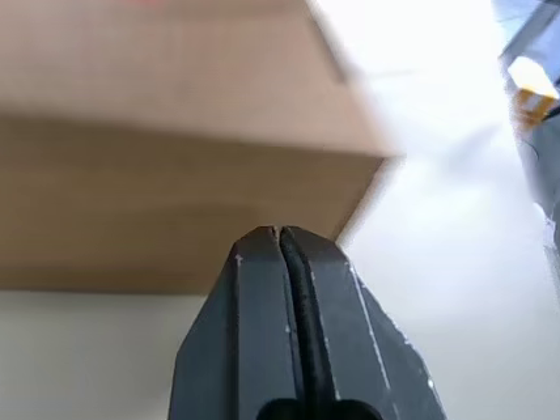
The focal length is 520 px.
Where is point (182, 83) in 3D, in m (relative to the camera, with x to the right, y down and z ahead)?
(-0.020, -0.027, 0.107)

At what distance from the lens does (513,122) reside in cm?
31.1

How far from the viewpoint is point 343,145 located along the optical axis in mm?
110

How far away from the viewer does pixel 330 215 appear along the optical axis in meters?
0.120

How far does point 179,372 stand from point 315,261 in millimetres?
25

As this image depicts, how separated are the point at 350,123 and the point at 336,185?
0.57 inches

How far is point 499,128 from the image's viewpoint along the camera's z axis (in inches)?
11.79

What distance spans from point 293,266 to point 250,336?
0.055ft

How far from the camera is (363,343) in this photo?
0.210ft

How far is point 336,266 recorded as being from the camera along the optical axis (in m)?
0.075

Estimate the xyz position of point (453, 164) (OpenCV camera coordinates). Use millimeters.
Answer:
(84, -23, 260)

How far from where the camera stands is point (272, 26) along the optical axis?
0.147 metres

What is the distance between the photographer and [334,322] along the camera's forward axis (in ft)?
0.215

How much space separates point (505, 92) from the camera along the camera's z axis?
334mm

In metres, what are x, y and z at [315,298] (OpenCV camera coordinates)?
(0.005, 0.012, 0.068)
